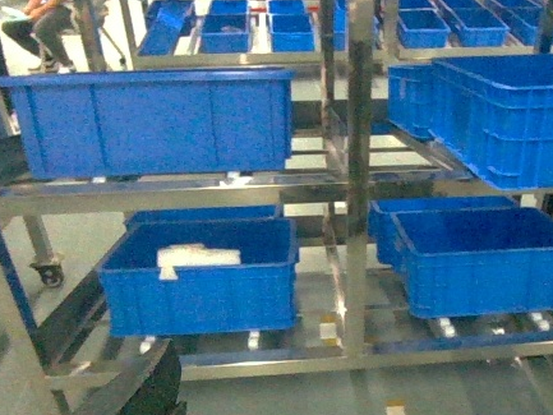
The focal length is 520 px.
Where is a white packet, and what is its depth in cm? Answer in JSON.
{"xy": [199, 257], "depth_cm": 112.4}
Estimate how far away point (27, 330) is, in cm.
99.7
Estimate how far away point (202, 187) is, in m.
0.882
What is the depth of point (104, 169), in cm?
90.5
